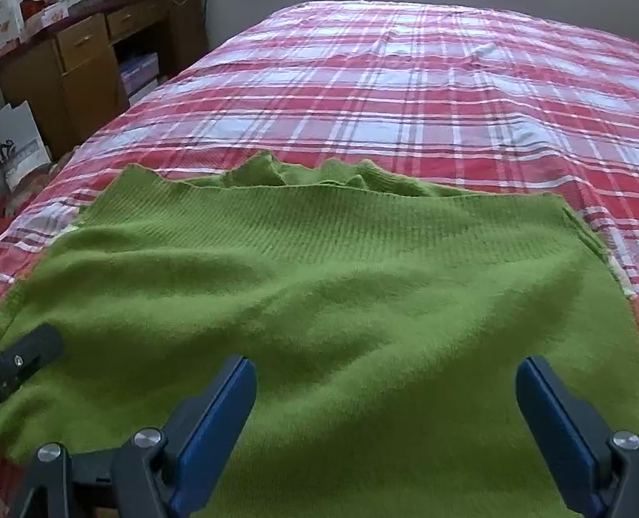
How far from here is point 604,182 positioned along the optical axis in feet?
0.936

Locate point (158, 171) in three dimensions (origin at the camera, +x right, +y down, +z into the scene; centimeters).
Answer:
(-16.7, -8.7, 36.1)

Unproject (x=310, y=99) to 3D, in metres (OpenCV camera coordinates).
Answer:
(-0.016, -0.198, 0.450)

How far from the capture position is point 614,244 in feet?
0.721

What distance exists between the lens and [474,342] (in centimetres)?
16.5

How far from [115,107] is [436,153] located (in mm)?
1629

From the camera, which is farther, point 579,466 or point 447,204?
point 447,204

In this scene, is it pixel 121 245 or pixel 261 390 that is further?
pixel 121 245

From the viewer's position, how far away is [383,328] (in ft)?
0.603

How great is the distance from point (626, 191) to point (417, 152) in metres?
0.213

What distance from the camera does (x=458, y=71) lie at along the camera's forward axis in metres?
0.487

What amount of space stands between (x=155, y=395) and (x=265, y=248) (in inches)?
4.72

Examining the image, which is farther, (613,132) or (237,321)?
(613,132)

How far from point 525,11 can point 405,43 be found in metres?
1.502

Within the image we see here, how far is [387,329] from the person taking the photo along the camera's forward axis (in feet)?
0.598

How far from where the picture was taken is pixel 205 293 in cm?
22.5

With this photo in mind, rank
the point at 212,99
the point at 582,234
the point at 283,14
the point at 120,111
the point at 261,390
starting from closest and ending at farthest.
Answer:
1. the point at 261,390
2. the point at 582,234
3. the point at 212,99
4. the point at 283,14
5. the point at 120,111

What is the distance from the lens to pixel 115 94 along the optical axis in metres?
1.423

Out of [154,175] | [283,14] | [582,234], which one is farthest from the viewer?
[283,14]

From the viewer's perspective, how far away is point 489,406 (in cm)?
15.0

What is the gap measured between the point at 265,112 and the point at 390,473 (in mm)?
402

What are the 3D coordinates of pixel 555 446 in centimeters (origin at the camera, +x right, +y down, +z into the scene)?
(5.6, 4.8, 7.3)

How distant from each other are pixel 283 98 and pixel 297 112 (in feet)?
0.169
